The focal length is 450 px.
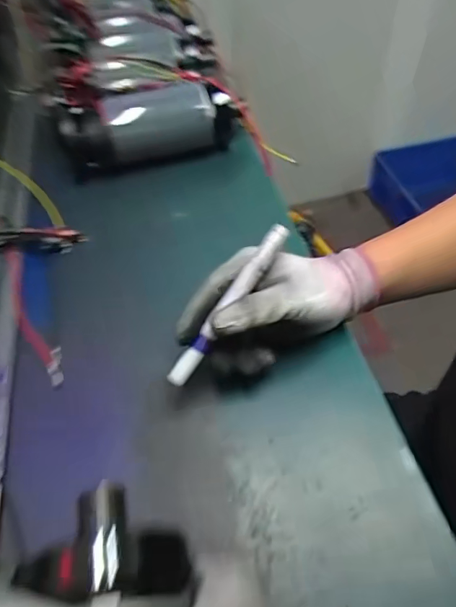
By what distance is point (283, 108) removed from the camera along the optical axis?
0.580m

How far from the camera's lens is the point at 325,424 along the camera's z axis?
34.5cm

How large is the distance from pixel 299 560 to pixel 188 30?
2.290 feet

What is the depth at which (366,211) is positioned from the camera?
67.17 inches

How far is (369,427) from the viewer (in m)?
0.338

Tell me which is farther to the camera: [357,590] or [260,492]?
[260,492]

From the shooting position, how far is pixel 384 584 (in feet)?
0.915

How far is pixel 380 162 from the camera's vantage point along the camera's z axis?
5.138ft

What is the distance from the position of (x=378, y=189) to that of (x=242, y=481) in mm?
1540

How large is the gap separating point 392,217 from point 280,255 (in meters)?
1.552

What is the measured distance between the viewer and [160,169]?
1.931 feet

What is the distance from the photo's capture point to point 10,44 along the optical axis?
0.778 m

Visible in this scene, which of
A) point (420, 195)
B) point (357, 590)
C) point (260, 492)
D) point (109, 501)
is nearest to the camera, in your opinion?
point (109, 501)

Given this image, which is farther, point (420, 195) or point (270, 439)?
point (420, 195)

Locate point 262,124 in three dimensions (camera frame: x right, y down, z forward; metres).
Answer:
(0.046, -0.240, 0.602)

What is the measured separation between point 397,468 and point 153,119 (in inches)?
18.26

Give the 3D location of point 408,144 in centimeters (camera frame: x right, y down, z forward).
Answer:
(63.1, -55.5, 156.6)

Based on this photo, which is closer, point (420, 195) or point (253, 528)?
point (253, 528)

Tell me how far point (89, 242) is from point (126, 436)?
0.799 ft

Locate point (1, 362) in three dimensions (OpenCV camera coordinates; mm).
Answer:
(-202, 53, 400)

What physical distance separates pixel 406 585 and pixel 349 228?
1.595 m

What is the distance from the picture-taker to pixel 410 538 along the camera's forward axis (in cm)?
29.4

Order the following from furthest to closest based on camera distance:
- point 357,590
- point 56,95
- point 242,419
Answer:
1. point 56,95
2. point 242,419
3. point 357,590
